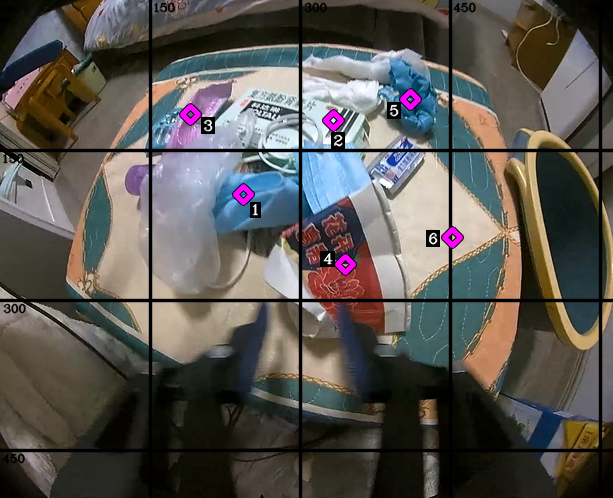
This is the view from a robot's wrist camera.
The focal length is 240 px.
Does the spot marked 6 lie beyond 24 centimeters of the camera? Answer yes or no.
no
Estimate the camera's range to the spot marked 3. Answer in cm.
I'd estimate 18.5 centimeters.
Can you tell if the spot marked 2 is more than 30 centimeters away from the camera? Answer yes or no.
no
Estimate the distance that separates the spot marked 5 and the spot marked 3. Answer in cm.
Just about 20.9 centimeters.
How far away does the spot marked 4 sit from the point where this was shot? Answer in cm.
That's 12.5 centimeters.
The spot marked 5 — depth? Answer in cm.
About 16.3 centimeters from the camera.
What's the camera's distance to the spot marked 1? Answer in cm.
14.8 centimeters from the camera.
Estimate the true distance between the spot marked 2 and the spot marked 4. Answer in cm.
I'd say 12.4 centimeters.
